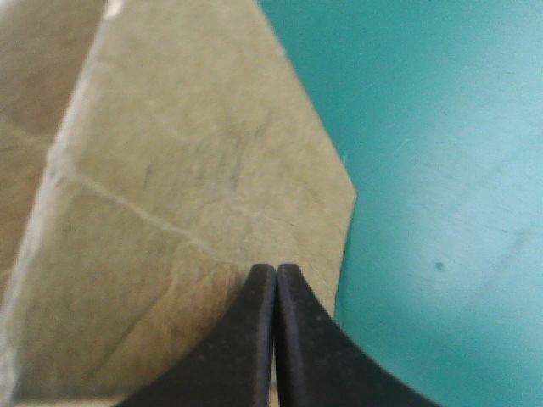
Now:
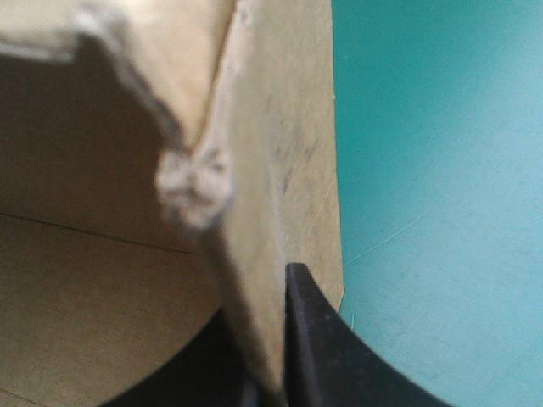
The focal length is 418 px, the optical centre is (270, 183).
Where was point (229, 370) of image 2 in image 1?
on the gripper
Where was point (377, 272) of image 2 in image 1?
[368, 124]
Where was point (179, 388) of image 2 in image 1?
on the gripper
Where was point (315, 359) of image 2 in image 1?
on the gripper
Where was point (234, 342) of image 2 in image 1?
on the gripper
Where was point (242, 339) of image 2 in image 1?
on the gripper
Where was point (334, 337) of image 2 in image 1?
on the gripper
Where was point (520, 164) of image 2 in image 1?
out of view
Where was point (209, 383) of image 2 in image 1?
on the gripper
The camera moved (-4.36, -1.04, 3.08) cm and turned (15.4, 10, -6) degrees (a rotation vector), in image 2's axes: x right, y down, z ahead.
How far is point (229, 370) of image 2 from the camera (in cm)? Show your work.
Same point in image 1: it moves with the camera, so can't triangulate
Estimated depth: about 6.9 cm
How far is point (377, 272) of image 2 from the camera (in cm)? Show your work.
Same point in image 1: (368, 124)
Lens distortion: small
Corrected for the turn = (368, 124) rotated by (-15.4, -10, 6) degrees = (293, 244)
Parallax in x = 293 - 377 = -84 px
Pixels from centre = 293 - 270 = 23 px
Depth = (focal length * move right - pixels from centre * move ahead) / parallax = (418 * (-4.36) - 23 * 3.08) / (-84) = (-1822.48 - 70.84) / (-84) = -1893.32 / (-84) = 22.5 cm
